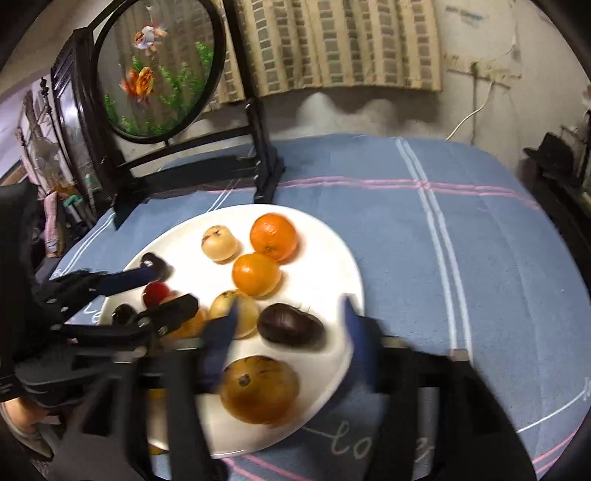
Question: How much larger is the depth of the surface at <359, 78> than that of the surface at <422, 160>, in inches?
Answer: Around 13.0 inches.

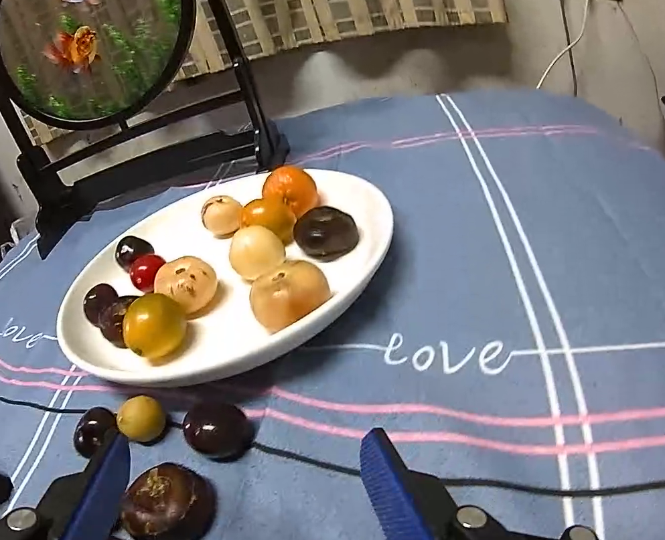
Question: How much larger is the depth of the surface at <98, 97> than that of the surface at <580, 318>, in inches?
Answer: Around 9.2 inches.

